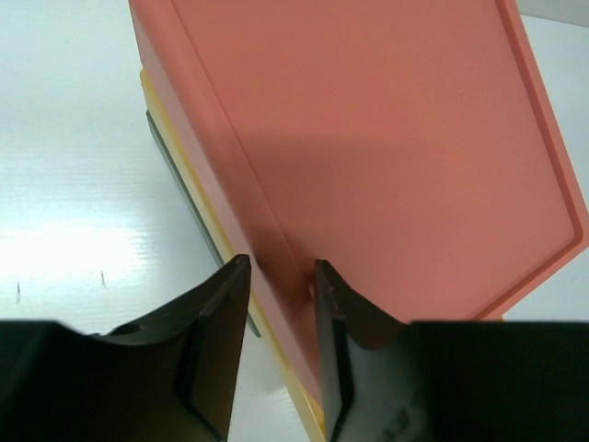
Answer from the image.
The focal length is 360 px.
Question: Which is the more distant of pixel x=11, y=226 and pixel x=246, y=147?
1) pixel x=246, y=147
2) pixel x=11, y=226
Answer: 2)

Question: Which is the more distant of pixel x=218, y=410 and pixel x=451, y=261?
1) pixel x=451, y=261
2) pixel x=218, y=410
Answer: 1)

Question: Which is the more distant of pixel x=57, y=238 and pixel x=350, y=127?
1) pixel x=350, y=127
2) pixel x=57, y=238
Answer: 2)

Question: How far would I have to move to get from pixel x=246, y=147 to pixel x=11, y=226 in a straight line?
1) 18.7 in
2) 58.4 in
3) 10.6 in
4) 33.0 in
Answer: 3)

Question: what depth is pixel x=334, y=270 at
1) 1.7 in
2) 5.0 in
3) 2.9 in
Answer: 2)

